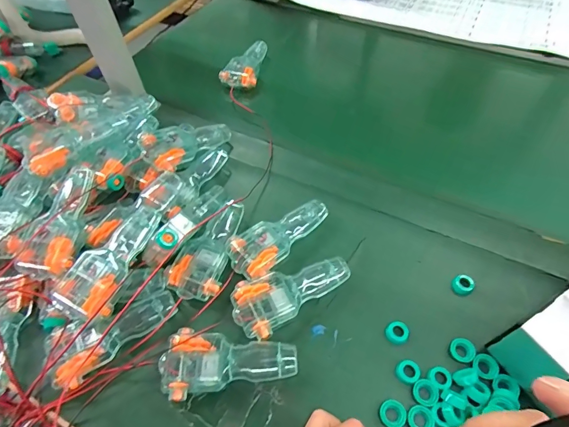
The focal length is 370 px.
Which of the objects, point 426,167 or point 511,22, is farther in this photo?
point 426,167

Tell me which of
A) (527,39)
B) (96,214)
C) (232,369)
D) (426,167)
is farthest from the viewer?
(426,167)

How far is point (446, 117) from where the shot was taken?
51.81 inches

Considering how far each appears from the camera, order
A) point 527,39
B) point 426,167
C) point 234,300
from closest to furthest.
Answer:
1. point 234,300
2. point 527,39
3. point 426,167

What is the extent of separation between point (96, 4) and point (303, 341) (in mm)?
468

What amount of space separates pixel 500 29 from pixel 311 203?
0.580 m

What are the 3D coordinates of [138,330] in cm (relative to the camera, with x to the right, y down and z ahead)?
(-14.5, 11.6, 36.5)

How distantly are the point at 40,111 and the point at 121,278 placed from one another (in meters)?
0.345

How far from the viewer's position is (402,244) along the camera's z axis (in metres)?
0.437

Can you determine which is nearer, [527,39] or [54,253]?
[54,253]

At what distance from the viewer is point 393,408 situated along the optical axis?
32.8cm

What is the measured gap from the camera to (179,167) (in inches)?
18.40

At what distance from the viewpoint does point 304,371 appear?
1.161 ft

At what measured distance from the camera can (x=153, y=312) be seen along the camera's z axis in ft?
1.223

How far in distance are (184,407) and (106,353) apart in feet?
0.296

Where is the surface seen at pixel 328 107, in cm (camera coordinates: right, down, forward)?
(14.9, -35.6, 123.6)

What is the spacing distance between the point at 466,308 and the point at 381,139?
1116 mm

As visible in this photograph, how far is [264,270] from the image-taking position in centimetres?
39.4

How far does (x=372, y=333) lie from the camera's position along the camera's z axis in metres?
0.375

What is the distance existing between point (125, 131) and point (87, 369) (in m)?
0.280

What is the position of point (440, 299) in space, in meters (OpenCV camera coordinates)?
(0.168, 0.093, 0.396)

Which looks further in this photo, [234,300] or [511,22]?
[511,22]

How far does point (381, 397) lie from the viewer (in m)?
0.337
